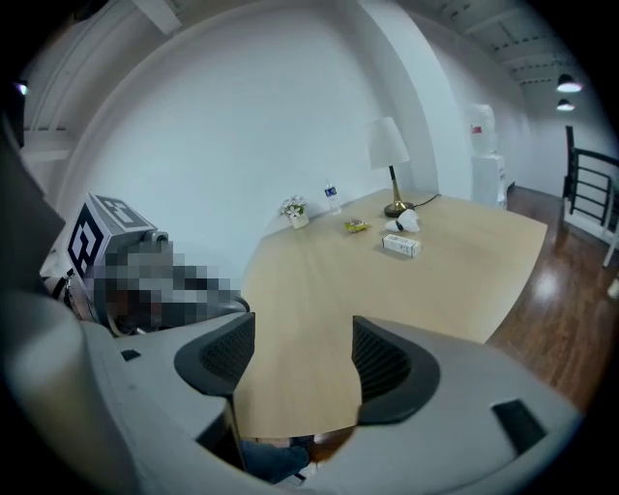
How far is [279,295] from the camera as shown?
39.5cm

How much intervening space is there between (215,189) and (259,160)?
343mm

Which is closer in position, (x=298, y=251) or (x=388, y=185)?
(x=298, y=251)

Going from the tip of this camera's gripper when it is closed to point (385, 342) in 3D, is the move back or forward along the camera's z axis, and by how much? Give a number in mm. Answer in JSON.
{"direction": "back", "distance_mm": 52}

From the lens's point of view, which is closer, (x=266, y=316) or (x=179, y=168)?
(x=266, y=316)

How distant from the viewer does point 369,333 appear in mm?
67

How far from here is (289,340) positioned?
25.8cm

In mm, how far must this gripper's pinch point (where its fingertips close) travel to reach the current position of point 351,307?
210

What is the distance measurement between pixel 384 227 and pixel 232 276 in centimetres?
109.4

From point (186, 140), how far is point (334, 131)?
0.97 m

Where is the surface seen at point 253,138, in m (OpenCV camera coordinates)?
(-0.321, -0.663, 0.745)

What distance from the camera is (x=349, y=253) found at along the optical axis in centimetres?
45.1

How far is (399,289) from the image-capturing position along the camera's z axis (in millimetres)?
265

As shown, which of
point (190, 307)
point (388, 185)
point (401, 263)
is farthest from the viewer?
point (388, 185)

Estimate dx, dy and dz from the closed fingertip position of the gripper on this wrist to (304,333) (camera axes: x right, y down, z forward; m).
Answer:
(0.003, 0.117, 0.157)

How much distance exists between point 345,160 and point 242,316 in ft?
3.48

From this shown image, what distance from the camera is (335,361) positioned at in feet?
0.64

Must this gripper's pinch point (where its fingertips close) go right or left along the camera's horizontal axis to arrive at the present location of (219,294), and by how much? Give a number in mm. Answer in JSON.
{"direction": "left", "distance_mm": 76}

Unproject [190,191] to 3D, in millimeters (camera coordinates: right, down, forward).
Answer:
(-776, -368, 789)

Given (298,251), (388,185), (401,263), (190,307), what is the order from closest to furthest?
(190,307) < (401,263) < (298,251) < (388,185)

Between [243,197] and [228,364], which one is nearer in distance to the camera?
[228,364]

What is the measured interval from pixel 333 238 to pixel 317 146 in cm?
65.1

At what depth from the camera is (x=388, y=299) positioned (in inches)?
10.20

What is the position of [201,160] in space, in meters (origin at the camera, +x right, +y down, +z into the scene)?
(-0.667, -0.549, 0.733)

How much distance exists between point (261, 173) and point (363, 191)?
0.71 meters

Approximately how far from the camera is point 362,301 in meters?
0.28

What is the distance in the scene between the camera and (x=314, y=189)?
927mm
